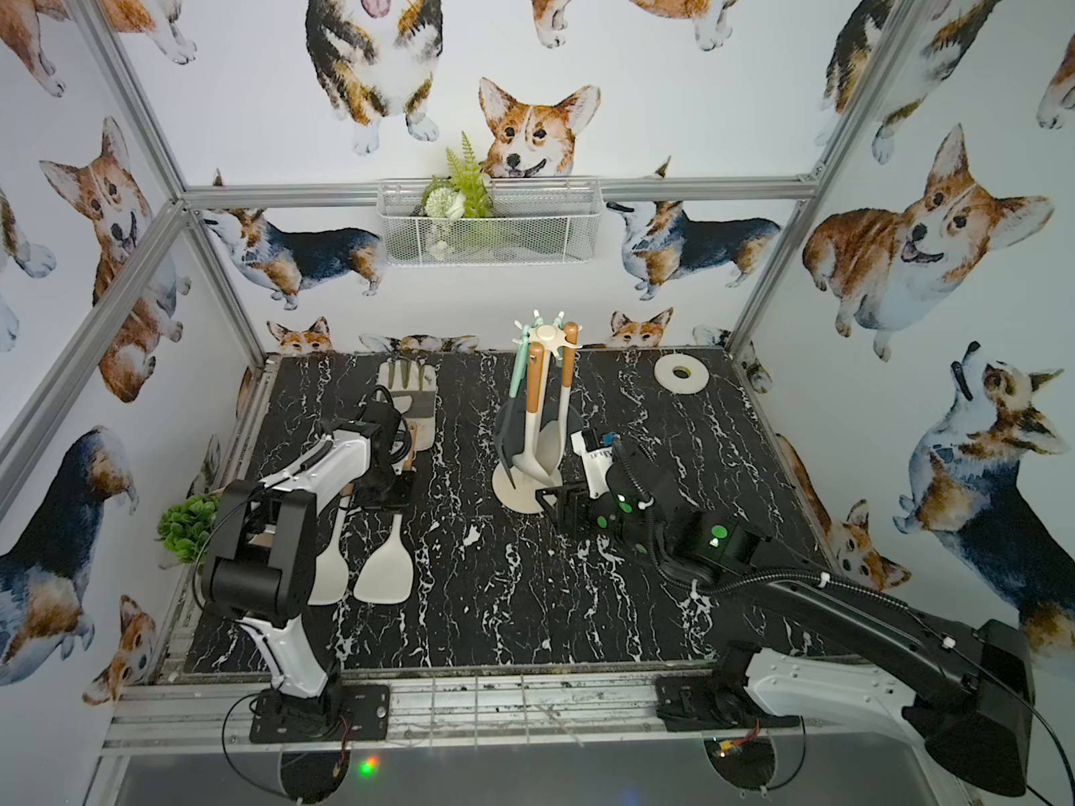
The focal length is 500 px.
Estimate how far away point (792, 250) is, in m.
1.033
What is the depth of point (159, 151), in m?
0.858
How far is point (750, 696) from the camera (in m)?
0.635
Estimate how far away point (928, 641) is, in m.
0.432
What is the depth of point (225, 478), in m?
1.063
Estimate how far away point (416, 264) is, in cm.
92.3
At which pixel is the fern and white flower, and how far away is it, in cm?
(464, 194), 83.1 cm
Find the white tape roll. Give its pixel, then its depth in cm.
(697, 380), 118.2 cm
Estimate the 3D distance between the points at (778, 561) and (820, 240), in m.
0.756
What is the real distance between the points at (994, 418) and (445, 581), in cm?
82.4
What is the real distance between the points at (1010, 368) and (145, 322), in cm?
125.9
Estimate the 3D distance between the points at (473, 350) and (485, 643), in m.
0.686
